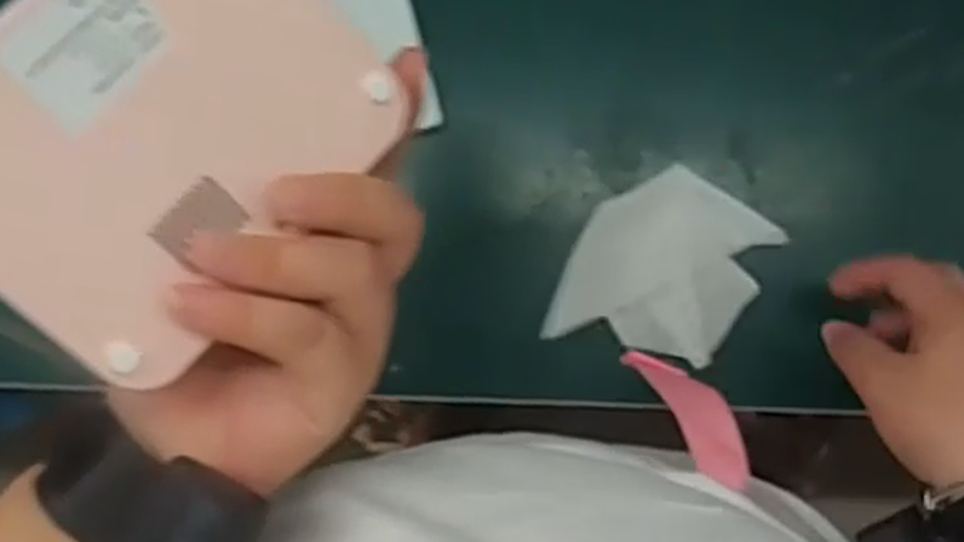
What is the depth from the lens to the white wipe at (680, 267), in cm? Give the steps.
Edges: (541, 336), (787, 238)
Actual size parallel to the image plane: about 14.9 cm
Size in pixels = sqrt((787 - 541)^2 + (336 - 238)^2) = 265 px
Focal length: about 1070 px
Distance = focal length * actual size / size in pixels = 1070 * 14.9 / 265 = 60.2 cm
